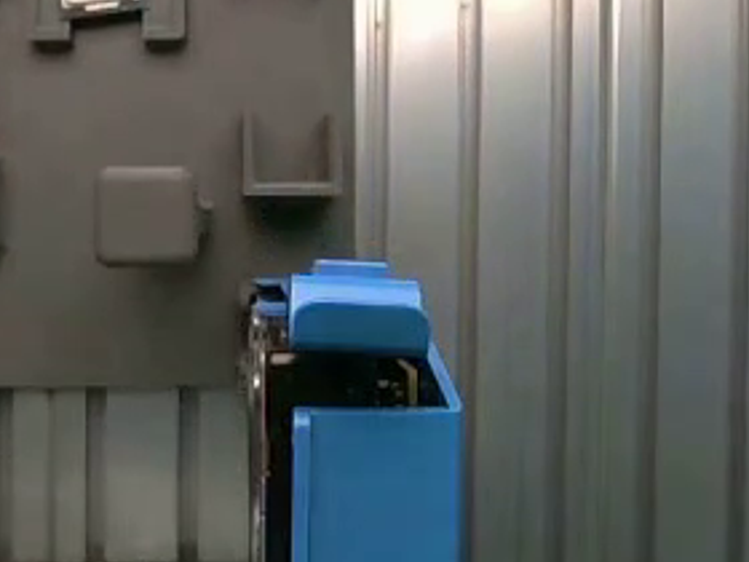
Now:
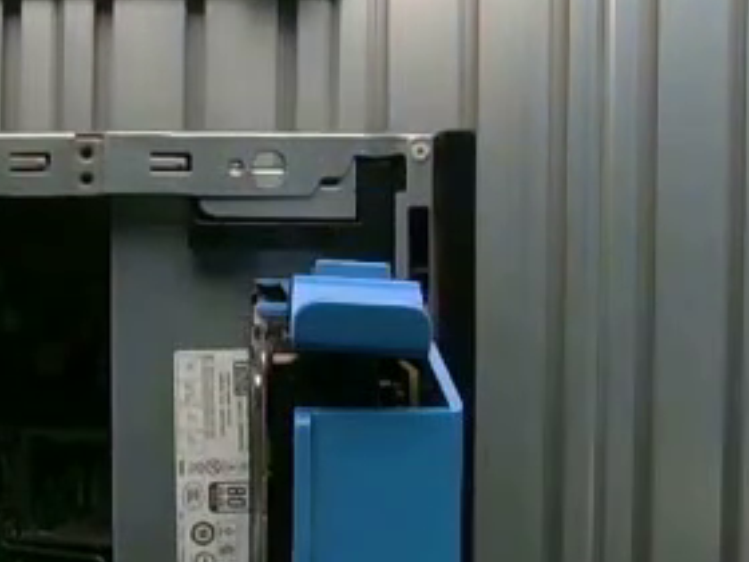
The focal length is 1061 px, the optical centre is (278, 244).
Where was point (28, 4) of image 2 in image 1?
[19, 396]
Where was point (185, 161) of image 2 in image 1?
out of view
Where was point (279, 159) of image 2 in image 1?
out of view
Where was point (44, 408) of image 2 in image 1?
out of view
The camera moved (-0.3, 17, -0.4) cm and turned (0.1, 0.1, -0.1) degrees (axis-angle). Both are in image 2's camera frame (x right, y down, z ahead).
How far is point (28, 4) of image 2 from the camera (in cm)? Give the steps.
In image 1: (19, 396)
Lens distortion: small
With the camera's turn undone = (19, 396) rotated by (-0.1, -0.1, 0.1) degrees = (17, 398)
Parallax in y = 398 - 4 = 394 px
Pixels from centre = 398 - 244 = 154 px
Depth = (focal length × move down - pixels from centre × move ahead) / parallax = (1061 × 17 - 154 × (-0.4)) / 394 = (18037 - (-61.6)) / 394 = 18098.6 / 394 = 45.9 cm
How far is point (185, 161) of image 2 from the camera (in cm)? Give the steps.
In image 1: out of view, so can't triangulate
Depth by eye ≈ 28.7 cm
